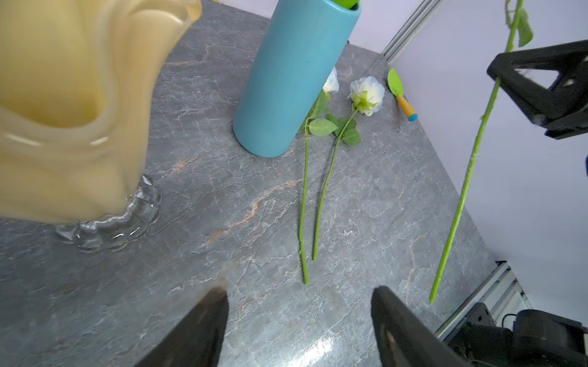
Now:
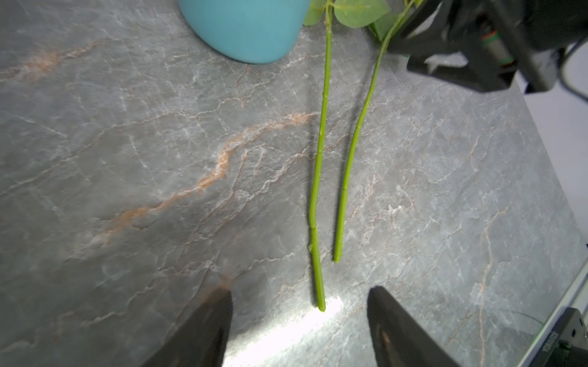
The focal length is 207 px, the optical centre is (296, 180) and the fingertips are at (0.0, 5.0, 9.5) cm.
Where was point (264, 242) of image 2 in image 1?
[276, 248]
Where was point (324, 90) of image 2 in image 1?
[305, 167]
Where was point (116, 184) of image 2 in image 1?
[210, 219]
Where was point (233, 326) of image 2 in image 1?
[262, 290]
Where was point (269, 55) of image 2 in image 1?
[277, 153]
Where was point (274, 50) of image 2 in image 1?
[280, 150]
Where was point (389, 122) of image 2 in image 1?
[343, 182]
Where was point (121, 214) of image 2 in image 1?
[213, 233]
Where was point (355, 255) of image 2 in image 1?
[324, 257]
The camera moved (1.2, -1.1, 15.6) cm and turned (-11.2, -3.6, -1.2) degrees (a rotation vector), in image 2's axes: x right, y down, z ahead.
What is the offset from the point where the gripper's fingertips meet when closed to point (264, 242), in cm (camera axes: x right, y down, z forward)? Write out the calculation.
Same point in image 1: (276, 248)
Lens distortion: small, but non-square pixels can throw off triangulation
Estimated depth ~ 15.1 cm
Right of the camera ~ -2.4 cm
Down from the camera ~ 4.2 cm
Offset = (right, down, depth) - fingertips = (-2.4, 4.2, 15.1) - (0.0, 5.0, 9.5) = (-2.4, -0.8, 5.6) cm
Is that point where the fingertips would close? no
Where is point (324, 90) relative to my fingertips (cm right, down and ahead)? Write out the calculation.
Same point in image 1: (305, 167)
Lens distortion: small, but non-square pixels can throw off triangulation
Estimated depth ~ 20.1 cm
Right of the camera ~ 2.7 cm
Down from the camera ~ -8.2 cm
Offset = (right, down, depth) - fingertips = (2.7, -8.2, 20.1) - (0.0, 5.0, 9.5) = (2.7, -13.2, 10.6) cm
Is that point where the fingertips would close? no
